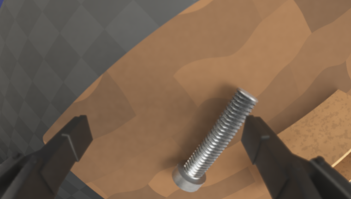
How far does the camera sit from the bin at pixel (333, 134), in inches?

4.1 in

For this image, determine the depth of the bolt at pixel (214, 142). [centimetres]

12.9 cm

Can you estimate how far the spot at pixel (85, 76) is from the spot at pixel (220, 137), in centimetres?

12.2 cm

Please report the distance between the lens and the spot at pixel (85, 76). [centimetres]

13.3 cm

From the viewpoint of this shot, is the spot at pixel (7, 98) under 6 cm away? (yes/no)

No

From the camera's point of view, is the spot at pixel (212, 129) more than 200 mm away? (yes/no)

No

